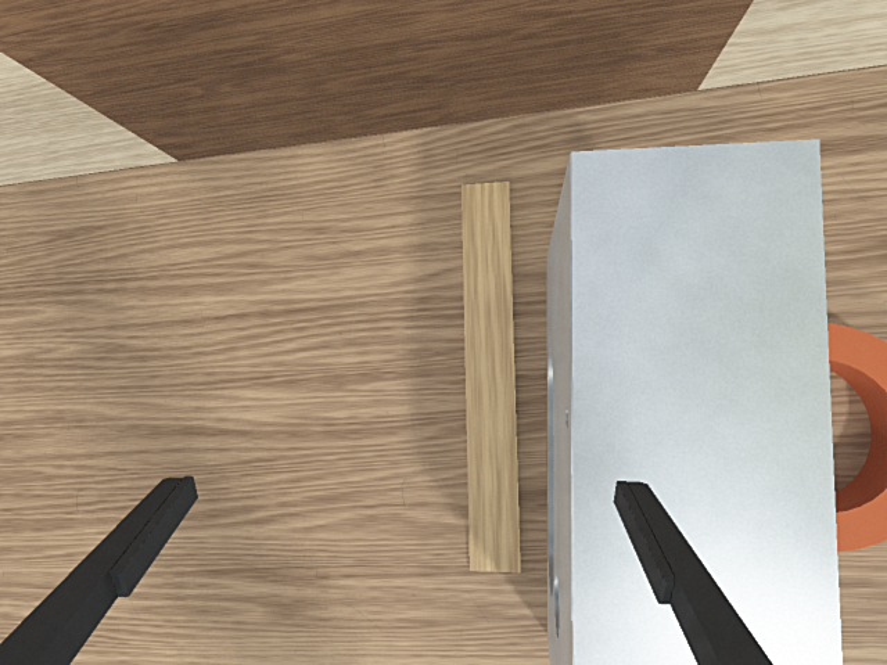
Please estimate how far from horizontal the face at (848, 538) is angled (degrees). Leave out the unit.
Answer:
0
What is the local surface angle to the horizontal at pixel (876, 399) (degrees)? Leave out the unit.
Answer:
90
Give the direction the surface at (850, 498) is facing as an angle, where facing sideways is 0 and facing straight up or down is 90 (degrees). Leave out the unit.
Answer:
0
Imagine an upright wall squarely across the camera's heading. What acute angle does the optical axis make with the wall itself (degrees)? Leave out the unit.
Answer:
10
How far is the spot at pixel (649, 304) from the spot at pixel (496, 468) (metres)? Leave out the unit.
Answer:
0.17
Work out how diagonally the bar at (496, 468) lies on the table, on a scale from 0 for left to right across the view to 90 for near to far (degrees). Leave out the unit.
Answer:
89
